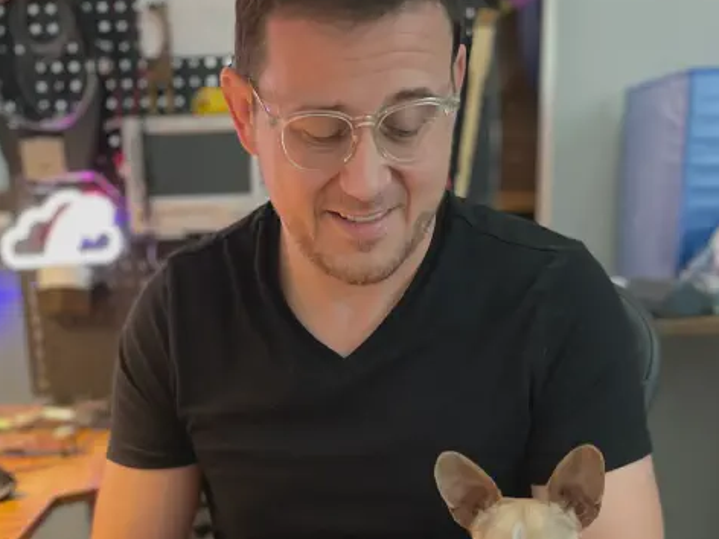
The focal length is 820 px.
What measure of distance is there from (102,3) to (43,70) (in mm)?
172

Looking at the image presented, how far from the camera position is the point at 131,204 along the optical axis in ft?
5.04

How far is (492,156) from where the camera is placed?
1.56 metres

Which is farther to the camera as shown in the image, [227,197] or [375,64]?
[227,197]

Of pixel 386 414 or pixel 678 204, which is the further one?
pixel 678 204

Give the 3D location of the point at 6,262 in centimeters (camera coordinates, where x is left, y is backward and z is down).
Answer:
(66, -151, -1)

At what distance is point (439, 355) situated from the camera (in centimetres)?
92

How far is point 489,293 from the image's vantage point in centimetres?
94

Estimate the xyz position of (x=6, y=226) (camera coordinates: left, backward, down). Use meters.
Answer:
(0.74, -1.71, -0.09)

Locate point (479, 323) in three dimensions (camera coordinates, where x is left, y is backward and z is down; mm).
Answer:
(-133, -926, 61)

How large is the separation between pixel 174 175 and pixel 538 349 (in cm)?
87

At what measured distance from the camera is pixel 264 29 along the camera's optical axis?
2.81 feet

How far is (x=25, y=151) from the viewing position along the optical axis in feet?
5.24

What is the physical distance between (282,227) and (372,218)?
193mm

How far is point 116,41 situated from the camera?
1616 mm

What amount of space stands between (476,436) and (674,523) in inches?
40.6

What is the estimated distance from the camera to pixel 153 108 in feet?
5.31

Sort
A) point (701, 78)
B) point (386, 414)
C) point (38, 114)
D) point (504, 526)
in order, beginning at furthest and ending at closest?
point (38, 114), point (701, 78), point (386, 414), point (504, 526)

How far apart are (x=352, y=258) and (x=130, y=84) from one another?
93 centimetres

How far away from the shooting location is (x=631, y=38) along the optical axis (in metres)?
1.64

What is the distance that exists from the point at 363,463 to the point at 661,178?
0.83m

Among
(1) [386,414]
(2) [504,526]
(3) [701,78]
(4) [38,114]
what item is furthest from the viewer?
(4) [38,114]
